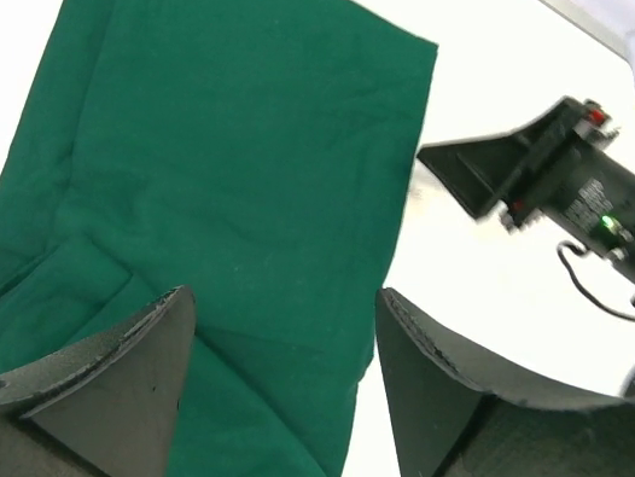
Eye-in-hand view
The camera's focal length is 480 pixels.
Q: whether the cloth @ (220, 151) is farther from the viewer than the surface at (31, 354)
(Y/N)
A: Y.
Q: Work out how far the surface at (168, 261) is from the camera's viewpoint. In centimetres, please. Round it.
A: Close to 36 cm.
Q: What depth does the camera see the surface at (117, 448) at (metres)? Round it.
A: Depth: 0.09 m.
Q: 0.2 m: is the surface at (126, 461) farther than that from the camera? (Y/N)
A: N.
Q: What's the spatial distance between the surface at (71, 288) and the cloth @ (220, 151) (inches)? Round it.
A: Close to 6 in.
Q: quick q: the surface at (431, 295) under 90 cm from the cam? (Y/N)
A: Y.
